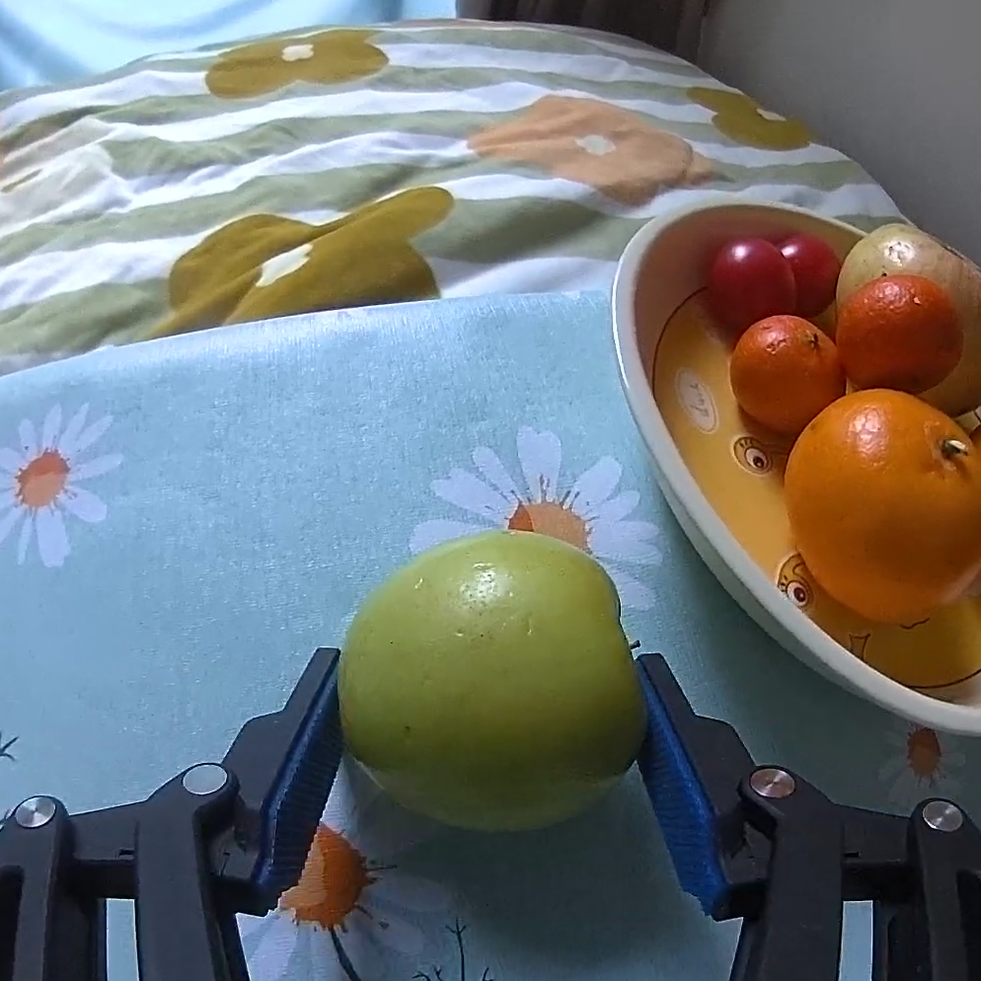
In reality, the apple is 5.0 cm wide.
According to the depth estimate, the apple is 8.5 cm from the camera.
